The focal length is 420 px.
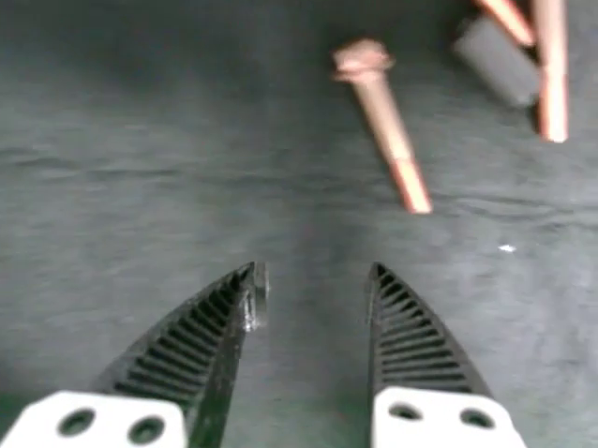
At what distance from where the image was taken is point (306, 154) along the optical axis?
0.593ft

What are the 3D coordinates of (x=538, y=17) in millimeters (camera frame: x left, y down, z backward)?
(-88, -76, -156)

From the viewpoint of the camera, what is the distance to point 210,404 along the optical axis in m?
0.087

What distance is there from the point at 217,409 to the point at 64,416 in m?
0.032

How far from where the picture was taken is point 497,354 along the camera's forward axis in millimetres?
222

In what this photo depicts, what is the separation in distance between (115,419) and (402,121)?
5.86 inches

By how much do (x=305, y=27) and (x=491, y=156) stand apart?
0.095 m

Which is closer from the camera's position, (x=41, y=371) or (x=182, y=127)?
(x=182, y=127)

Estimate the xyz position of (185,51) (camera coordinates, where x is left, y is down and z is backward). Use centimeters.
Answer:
(4.4, -6.7, -16.5)

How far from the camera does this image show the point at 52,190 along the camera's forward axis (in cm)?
18.6

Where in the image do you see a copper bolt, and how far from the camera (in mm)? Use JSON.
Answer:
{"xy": [383, 130], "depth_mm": 172}

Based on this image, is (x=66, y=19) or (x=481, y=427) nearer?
(x=481, y=427)

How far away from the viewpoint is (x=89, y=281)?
0.666 feet

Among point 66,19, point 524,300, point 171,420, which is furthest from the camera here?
point 524,300

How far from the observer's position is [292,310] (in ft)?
0.691

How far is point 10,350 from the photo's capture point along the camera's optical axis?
0.218 meters

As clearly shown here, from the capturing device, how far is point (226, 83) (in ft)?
0.558

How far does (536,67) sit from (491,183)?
0.049 metres
